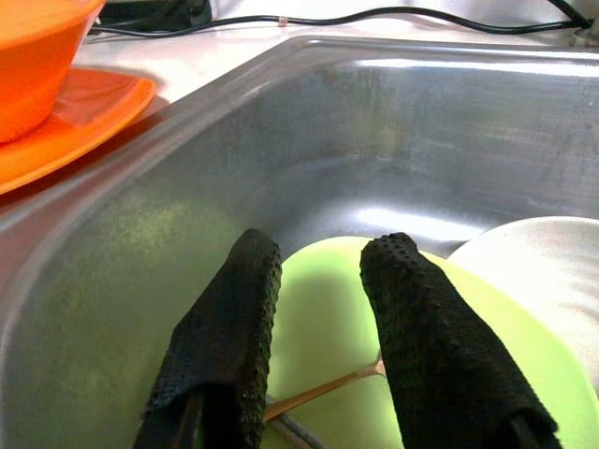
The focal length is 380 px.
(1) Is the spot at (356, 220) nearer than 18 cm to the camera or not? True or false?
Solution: False.
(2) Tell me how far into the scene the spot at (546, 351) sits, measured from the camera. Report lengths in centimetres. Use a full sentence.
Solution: From where the picture was taken, the spot at (546, 351) is about 21.9 cm away.
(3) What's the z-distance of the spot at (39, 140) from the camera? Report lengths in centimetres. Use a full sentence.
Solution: The spot at (39, 140) lies at roughly 21.2 cm from the camera.
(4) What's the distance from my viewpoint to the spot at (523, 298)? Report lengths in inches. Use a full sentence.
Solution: The camera is separated from the spot at (523, 298) by 10.5 in.
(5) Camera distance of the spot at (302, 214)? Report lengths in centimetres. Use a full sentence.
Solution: Seen from the camera, the spot at (302, 214) lies at a depth of 35.2 cm.
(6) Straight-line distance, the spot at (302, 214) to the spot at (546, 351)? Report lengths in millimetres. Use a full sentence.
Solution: From the spot at (302, 214) to the spot at (546, 351) it is 212 mm.
